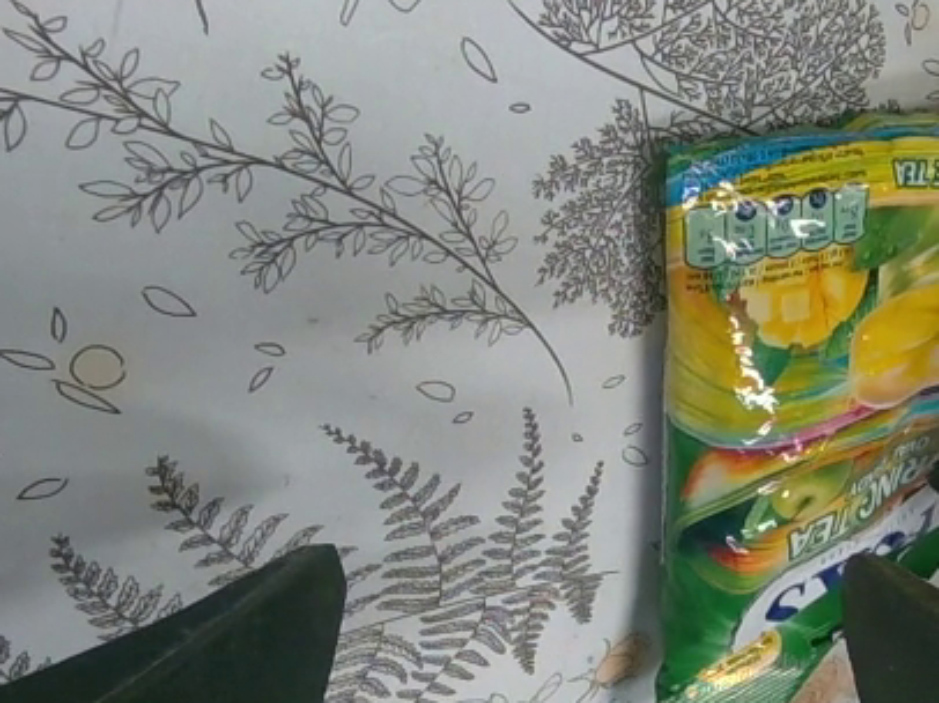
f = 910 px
Hey, is the hand aimed at the larger snack bag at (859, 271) to within about 3.3cm?
(A) Yes
(B) No
-> B
How far away along the pointing direction is the larger snack bag from the gripper fingertips?
(A) 7.4cm
(B) 12.2cm
-> A
